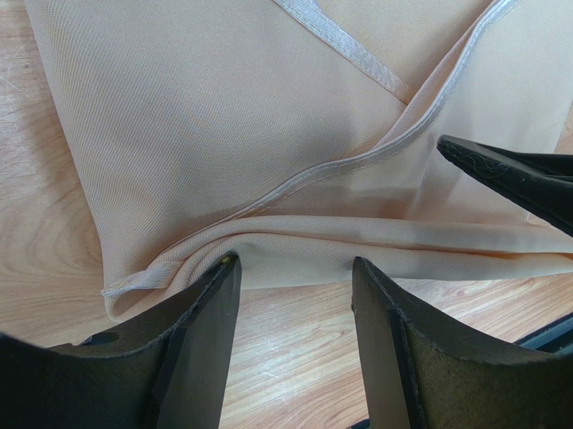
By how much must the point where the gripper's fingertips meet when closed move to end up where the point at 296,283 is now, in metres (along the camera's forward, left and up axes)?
(0.019, -0.001, -0.010)

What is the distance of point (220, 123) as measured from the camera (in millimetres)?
138

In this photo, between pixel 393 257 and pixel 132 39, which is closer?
pixel 132 39

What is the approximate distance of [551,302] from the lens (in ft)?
0.985

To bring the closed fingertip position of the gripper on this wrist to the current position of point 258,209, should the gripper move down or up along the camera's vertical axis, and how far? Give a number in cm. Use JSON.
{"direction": "up", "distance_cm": 2.2}

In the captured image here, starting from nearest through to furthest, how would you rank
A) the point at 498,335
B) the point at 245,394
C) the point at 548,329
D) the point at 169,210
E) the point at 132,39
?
1. the point at 132,39
2. the point at 169,210
3. the point at 245,394
4. the point at 498,335
5. the point at 548,329

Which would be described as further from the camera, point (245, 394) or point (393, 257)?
point (245, 394)

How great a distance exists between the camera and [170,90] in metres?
0.127

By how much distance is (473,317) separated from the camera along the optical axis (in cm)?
25.6

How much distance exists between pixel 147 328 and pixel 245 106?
0.087 meters

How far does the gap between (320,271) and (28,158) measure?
11.0cm

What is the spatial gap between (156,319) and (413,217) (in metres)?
0.138

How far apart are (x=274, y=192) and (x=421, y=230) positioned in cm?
6.7

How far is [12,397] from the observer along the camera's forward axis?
3.7cm

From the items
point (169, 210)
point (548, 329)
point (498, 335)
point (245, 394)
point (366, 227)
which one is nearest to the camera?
point (169, 210)

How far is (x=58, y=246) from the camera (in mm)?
129

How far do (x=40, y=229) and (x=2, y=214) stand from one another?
11 mm

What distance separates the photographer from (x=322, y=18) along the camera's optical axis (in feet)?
0.460

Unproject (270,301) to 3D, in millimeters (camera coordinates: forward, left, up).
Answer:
(176, 7, -39)

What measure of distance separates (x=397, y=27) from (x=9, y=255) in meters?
0.162

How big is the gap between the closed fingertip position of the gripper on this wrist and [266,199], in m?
0.030

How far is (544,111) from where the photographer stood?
207 mm

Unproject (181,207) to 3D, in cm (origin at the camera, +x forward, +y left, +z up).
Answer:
(14.4, 3.8, 0.2)

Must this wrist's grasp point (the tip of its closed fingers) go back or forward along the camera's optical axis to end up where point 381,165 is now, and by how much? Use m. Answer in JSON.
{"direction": "forward", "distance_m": 0.024}

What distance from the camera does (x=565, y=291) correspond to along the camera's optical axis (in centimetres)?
30.3

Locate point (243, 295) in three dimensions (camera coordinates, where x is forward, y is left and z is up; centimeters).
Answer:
(16.9, 1.8, -3.5)

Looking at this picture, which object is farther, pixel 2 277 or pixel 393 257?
pixel 393 257
